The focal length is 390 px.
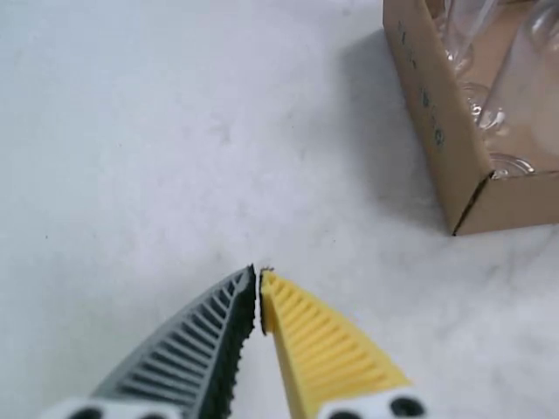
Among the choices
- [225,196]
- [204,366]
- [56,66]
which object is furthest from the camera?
[56,66]

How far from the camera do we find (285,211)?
216 millimetres

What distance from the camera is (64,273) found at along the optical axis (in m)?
0.222

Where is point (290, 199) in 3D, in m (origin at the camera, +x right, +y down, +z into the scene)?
(0.005, -0.006, 0.219)

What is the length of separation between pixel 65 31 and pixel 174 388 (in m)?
0.357

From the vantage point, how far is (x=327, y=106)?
0.814 feet

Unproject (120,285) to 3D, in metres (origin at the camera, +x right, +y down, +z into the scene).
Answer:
(-0.086, 0.040, 0.213)

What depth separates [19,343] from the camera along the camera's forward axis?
0.207 meters

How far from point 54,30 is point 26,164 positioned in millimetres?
145

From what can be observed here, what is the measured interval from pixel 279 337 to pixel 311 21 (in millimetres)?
250

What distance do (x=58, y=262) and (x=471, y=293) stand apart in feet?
0.716

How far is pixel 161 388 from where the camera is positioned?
0.278ft

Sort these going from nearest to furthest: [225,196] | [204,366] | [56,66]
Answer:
[204,366] < [225,196] < [56,66]

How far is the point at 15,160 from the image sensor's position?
0.275 m

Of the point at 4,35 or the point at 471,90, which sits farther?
the point at 4,35

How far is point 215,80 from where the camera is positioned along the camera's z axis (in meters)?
0.278

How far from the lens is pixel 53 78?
0.311 meters

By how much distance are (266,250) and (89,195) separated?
123 millimetres

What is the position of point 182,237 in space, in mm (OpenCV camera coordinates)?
(-55, 15, 220)

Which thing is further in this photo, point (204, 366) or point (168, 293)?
point (168, 293)

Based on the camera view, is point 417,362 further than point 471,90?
No

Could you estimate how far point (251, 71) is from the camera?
0.277 meters

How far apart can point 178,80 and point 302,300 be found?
0.218m
